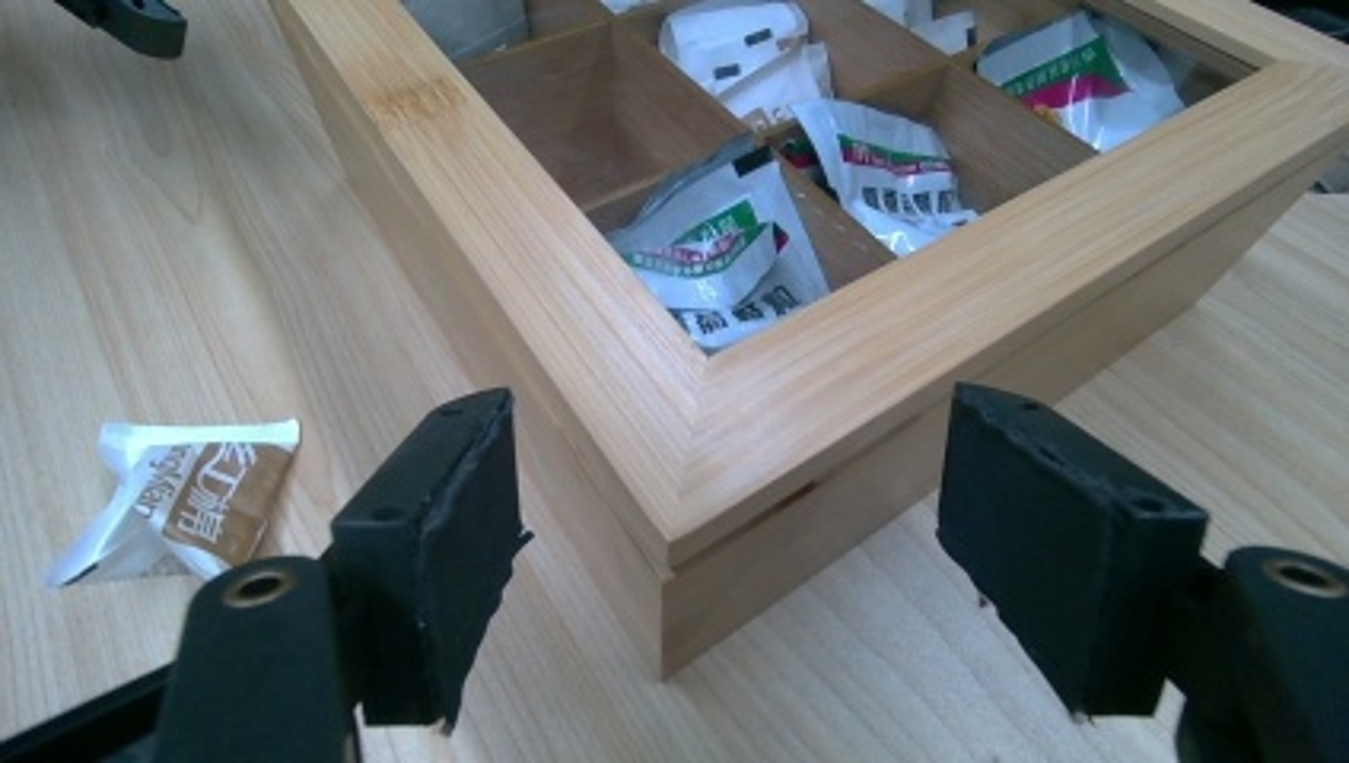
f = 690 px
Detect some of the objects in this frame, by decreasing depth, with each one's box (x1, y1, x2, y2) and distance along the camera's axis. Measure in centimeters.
- white green snack packet: [977, 10, 1184, 153], 21.2 cm
- white green snack packet: [792, 99, 977, 258], 18.5 cm
- white green snack packet: [48, 420, 299, 585], 17.4 cm
- white green snack packet: [608, 149, 827, 353], 16.2 cm
- wooden compartment box: [277, 0, 1349, 674], 10.2 cm

